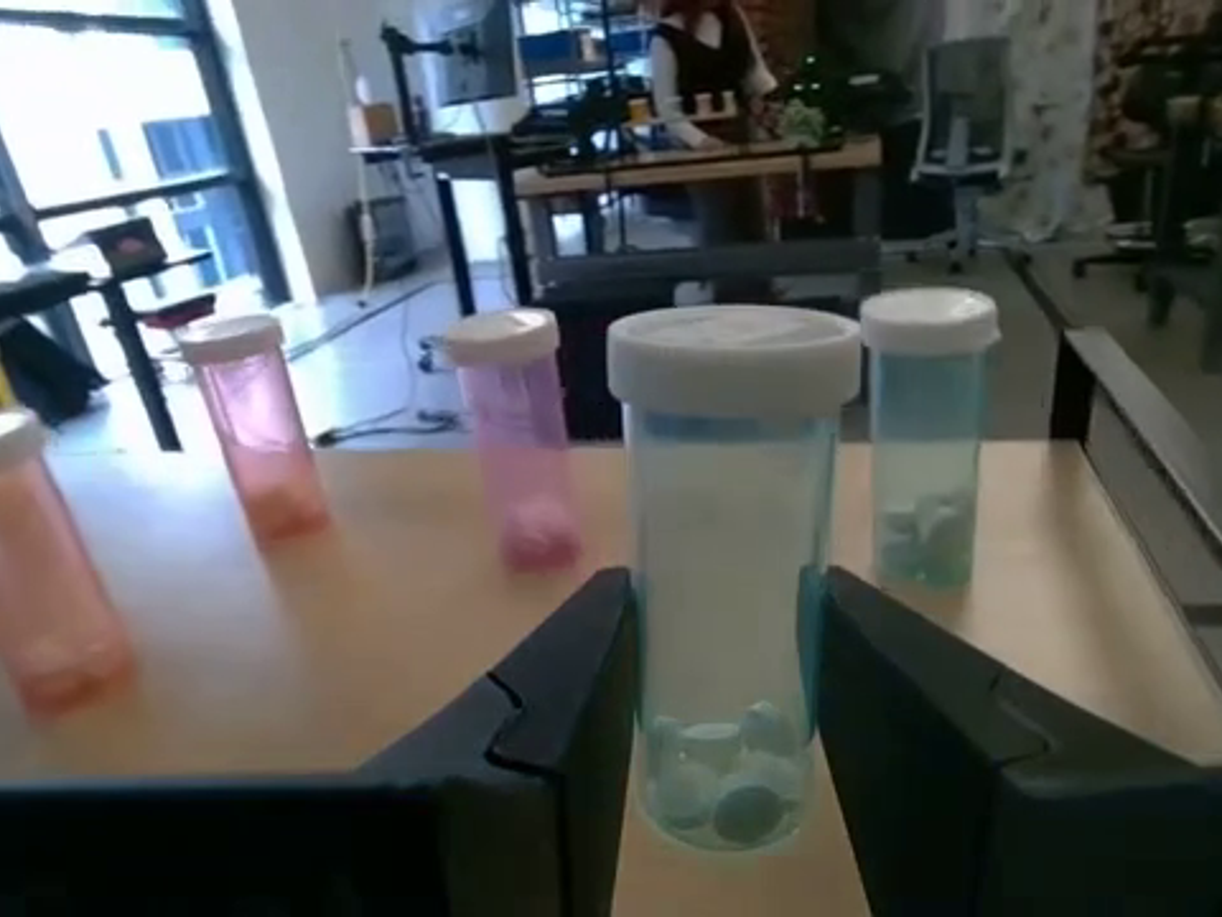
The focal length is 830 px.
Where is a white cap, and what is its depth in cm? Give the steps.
Location: (706, 360)
Endpoints: (609, 361), (859, 361)
Apparent size = 859 - 609 = 250 px
Actual size ≈ 2.7 cm
Distance from the camera = focal length × actual size / apparent size = 830 × 2.7 / 250 = 9.0 cm
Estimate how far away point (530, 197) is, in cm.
287.7
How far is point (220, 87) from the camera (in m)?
4.286
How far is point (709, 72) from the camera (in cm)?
279.8
